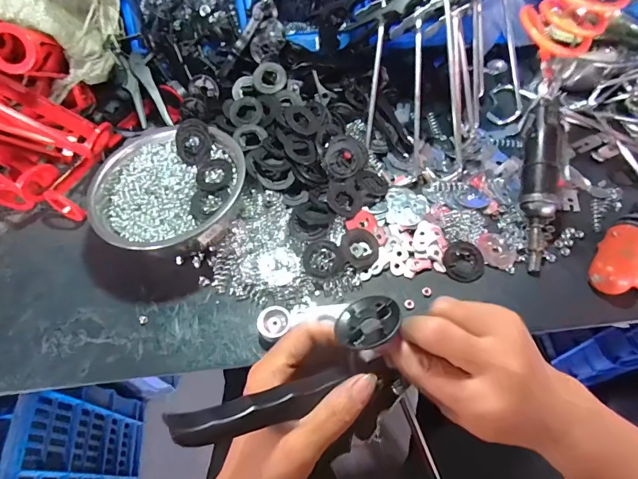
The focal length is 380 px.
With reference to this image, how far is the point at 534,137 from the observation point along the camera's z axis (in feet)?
1.539

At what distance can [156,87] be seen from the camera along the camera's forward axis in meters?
0.596

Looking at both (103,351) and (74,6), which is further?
(74,6)

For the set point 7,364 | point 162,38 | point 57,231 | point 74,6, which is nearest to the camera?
point 7,364

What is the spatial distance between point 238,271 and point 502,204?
1.152 feet

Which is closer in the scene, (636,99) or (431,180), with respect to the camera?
(431,180)

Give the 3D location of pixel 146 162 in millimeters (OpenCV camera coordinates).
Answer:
(-226, -101, 504)

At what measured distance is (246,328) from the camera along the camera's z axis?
0.433 metres

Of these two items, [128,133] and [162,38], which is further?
[162,38]

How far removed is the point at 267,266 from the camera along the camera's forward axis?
461 mm

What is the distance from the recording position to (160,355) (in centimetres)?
41.9

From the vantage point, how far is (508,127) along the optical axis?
0.596 m

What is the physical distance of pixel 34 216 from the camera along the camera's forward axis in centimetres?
53.0

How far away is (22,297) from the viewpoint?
0.468m

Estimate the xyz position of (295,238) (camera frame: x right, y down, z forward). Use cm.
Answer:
(-2.9, -0.2, 46.8)

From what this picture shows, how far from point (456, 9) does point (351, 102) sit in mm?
182

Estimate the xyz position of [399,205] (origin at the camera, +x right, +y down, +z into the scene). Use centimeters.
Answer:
(10.6, -4.5, 50.4)

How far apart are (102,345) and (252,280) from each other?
7.08 inches

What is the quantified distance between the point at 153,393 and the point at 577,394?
91.2 centimetres

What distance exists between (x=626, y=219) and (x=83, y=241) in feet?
2.265

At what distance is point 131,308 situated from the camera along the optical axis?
45.1 centimetres

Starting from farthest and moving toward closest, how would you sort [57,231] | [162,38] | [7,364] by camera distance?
[162,38] > [57,231] > [7,364]

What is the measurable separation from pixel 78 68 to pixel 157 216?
0.278 metres
